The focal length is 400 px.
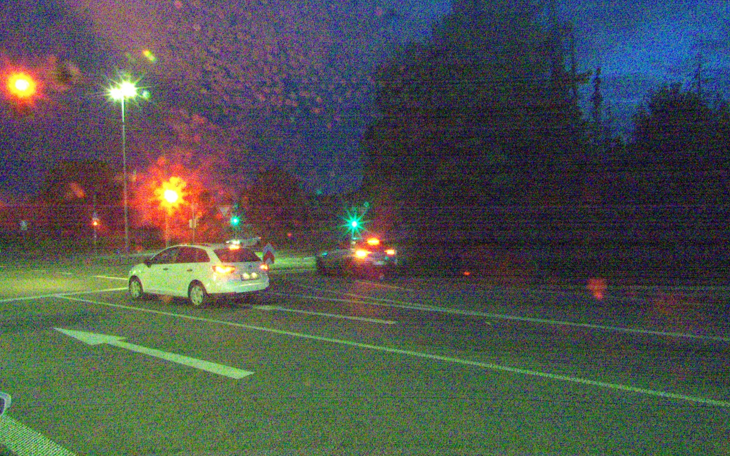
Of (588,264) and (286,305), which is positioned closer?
(286,305)

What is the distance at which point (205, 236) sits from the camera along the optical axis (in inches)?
2046

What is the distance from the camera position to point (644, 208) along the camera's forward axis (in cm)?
1541

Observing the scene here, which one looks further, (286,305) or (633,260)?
(633,260)

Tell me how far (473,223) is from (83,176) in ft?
163

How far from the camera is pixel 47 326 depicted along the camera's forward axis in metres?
7.06

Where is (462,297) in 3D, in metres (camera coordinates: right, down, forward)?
(2.66, 1.83, 10.92)

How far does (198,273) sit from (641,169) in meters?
18.4

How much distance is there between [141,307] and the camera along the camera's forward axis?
9.04 metres

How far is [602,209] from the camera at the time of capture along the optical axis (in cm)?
1572

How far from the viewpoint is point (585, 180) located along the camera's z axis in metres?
16.6

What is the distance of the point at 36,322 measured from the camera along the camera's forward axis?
7.38 meters

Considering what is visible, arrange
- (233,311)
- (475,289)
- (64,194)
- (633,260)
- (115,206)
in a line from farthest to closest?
(115,206) > (64,194) > (633,260) > (475,289) > (233,311)

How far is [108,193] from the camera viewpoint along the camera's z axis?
51.4 metres

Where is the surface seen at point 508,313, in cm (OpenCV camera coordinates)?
(307, 177, 855)

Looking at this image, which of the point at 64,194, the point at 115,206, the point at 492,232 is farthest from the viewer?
the point at 115,206

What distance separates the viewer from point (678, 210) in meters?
15.8

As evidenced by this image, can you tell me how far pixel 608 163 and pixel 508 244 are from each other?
5.11 metres

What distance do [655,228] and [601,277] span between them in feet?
12.0

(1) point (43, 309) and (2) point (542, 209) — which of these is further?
(2) point (542, 209)

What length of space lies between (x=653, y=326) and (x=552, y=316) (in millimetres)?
1711

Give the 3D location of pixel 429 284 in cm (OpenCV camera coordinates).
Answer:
(230, 194, 1433)

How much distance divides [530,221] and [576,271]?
284 cm
